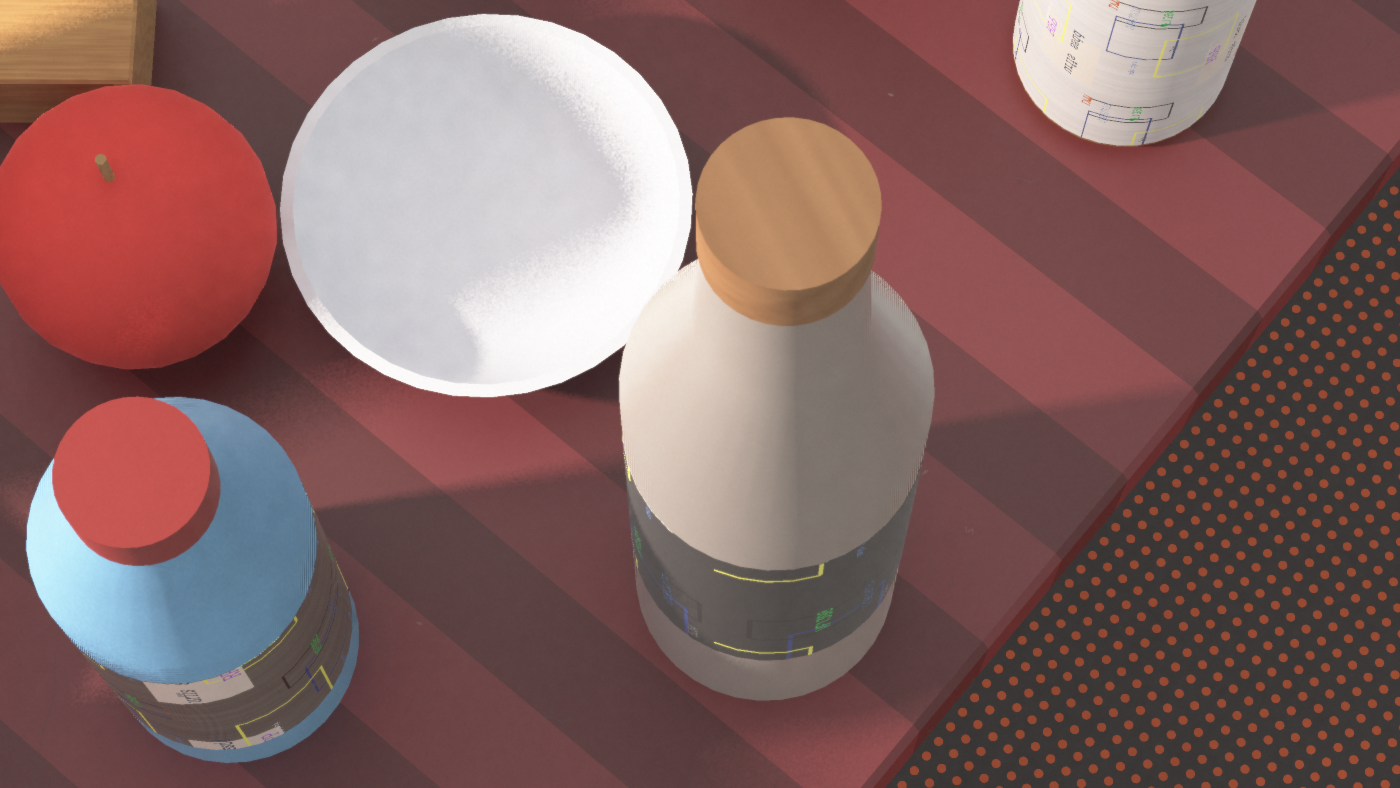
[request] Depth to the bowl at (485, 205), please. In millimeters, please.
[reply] 736 mm
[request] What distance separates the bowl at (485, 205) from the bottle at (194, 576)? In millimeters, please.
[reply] 169 mm
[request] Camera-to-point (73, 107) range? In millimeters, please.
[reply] 691 mm
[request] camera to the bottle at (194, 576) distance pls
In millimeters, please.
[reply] 595 mm
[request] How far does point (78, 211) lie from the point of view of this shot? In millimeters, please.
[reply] 677 mm
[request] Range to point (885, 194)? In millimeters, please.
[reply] 741 mm
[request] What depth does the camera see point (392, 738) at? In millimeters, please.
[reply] 700 mm
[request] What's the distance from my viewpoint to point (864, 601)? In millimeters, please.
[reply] 646 mm
